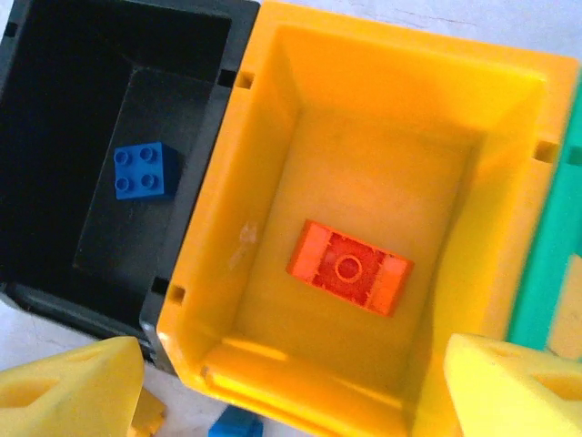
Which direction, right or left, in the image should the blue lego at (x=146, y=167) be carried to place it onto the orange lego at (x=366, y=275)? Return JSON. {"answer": "right"}
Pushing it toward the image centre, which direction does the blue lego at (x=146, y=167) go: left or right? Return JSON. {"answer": "right"}
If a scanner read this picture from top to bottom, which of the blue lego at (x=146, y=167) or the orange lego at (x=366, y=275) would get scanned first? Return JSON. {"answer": "the blue lego"}
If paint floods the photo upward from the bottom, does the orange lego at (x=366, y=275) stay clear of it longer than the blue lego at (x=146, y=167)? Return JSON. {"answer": "no"}
